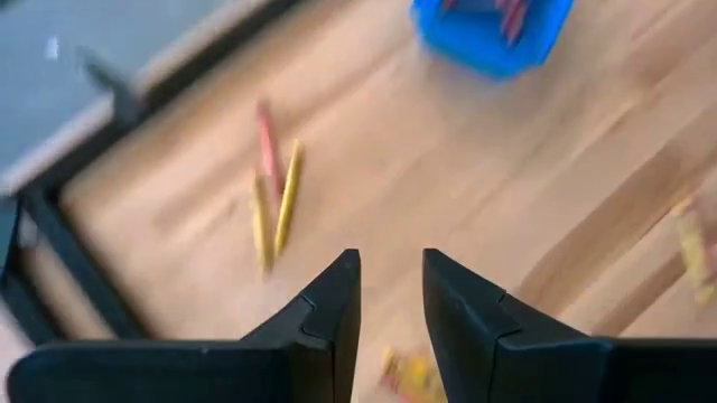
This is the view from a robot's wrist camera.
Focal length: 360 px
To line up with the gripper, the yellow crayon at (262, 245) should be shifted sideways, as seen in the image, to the right.
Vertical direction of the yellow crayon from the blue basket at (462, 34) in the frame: down
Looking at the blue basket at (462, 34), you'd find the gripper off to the left in this shot.
